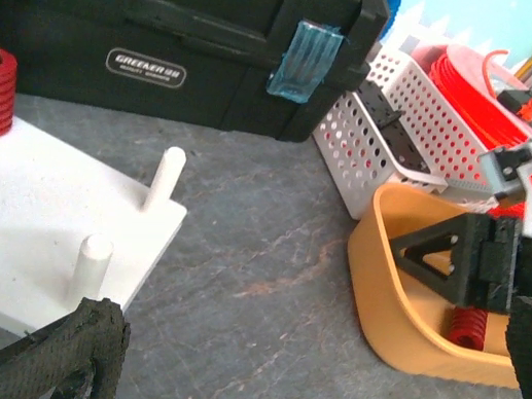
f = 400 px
Question: Please give the horizontal and the vertical move that line up the jaws with the large red spring at x=0, y=123. Answer in m.
Answer: 0.205 to the left and 0.005 up

Question: how far do the fingers have to go forward to get to the large red spring at x=0, y=123
Answer in m. Digits only.
Answer: 0.174

Question: The orange tray at x=405, y=317, left of the hand or right of it?
Answer: right

Question: How far is the orange tray at x=405, y=317 from where the picture was taken, in m? Digits only.
Answer: 0.274

